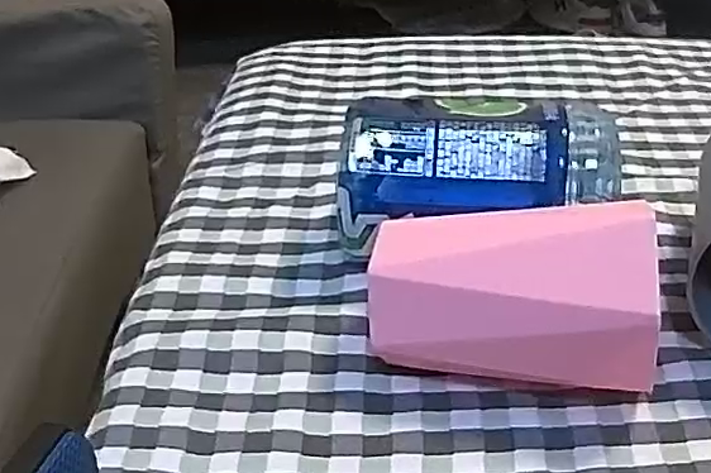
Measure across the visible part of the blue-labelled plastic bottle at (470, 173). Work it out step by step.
Real size: about 11.1 cm
Endpoints: (337, 173), (621, 173)
Apparent size = 621 - 337 = 284 px
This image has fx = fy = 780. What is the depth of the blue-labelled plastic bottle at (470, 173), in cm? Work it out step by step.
Depth = focal length * real size / apparent size = 780 * 11.1 / 284 = 30.5 cm
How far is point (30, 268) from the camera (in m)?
0.674
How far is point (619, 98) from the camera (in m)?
0.478
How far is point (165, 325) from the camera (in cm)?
30.1
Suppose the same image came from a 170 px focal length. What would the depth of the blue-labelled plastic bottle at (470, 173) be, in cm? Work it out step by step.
Depth = focal length * real size / apparent size = 170 * 11.1 / 284 = 6.6 cm
